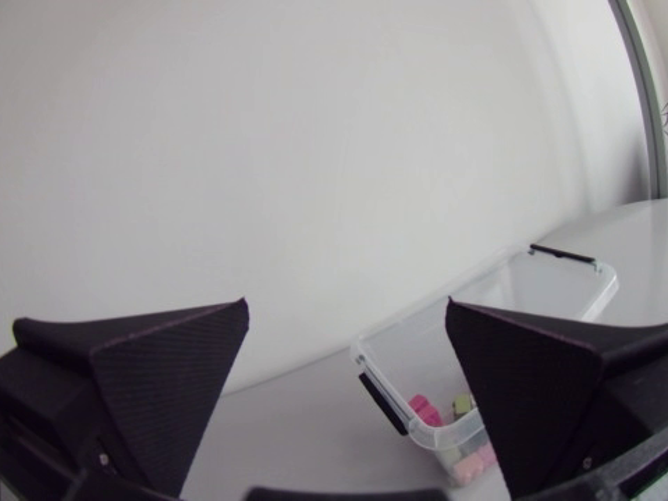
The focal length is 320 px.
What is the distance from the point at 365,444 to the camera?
395 millimetres

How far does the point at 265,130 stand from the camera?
1.712ft

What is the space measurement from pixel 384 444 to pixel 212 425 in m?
0.348

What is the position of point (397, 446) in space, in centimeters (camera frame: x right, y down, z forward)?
(8.4, 27.4, 37.3)

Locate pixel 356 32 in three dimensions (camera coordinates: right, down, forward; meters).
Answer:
(0.042, -0.425, 0.511)

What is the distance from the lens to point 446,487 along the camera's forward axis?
11.04 inches

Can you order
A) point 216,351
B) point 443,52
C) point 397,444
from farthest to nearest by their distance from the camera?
point 443,52 > point 397,444 > point 216,351

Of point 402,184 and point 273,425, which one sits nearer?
point 273,425

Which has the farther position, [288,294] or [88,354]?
[288,294]

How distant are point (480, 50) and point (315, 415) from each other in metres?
0.841

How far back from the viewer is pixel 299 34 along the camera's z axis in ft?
1.605

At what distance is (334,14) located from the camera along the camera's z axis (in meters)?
0.491

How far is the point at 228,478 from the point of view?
1.271 feet

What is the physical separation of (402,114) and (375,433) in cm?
56.8

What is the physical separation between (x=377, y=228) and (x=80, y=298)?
645 millimetres

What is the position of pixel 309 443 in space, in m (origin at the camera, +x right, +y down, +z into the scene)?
(-0.040, 0.303, 0.429)

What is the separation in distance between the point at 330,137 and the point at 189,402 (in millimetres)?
544

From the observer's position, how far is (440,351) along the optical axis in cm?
39.0

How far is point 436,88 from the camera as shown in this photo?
1.882 feet

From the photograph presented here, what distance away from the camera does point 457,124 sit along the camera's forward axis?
602 millimetres

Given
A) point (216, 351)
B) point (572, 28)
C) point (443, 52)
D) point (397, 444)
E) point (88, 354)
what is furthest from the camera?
point (572, 28)

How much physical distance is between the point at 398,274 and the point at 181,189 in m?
0.457

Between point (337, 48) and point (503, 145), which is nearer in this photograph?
point (337, 48)
